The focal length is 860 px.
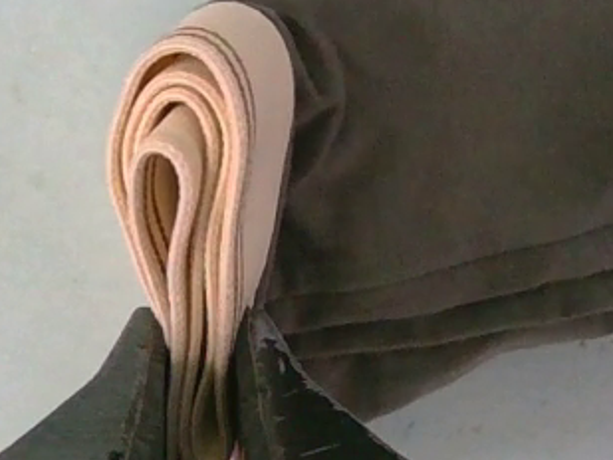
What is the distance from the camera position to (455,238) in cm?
16.7

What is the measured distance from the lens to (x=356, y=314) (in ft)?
0.533

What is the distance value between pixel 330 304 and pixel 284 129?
4.0 cm

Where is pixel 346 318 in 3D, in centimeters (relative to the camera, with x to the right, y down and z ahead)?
(0.7, 1.7, 16.2)

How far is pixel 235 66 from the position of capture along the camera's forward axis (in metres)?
0.126

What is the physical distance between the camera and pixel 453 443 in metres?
0.202

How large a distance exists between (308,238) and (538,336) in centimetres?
5.8

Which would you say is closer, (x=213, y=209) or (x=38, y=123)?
(x=213, y=209)

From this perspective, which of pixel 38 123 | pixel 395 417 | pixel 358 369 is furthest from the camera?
pixel 395 417

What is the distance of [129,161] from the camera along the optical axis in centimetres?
13.2

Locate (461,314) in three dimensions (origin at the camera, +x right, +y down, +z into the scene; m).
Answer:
(0.030, 0.016, 0.172)

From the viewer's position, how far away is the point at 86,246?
157 mm

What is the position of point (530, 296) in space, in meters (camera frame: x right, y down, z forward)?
(0.044, 0.013, 0.177)

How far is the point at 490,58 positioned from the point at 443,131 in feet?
0.055

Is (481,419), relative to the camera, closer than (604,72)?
No

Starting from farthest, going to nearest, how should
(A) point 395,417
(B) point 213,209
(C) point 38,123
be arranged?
(A) point 395,417
(C) point 38,123
(B) point 213,209

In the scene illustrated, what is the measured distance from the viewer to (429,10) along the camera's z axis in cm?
15.9

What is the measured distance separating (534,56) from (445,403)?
79mm

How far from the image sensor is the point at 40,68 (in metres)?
0.146

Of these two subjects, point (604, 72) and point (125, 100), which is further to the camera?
point (604, 72)

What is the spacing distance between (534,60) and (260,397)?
0.098 metres

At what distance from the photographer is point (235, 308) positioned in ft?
0.404

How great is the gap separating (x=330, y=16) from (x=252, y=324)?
0.057 m
